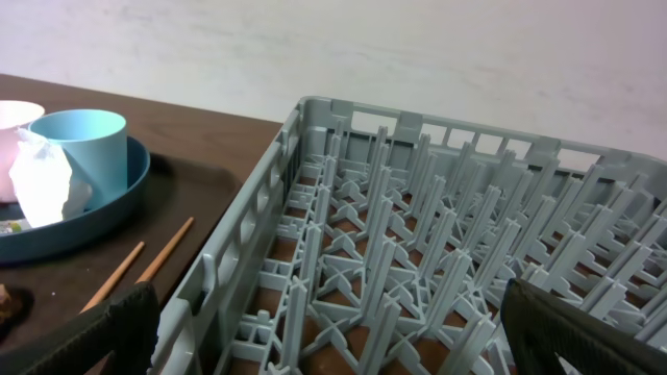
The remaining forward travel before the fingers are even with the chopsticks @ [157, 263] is 16.8 centimeters.
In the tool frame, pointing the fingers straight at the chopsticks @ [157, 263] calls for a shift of 15.3 centimeters to the left and 11.4 centimeters down.
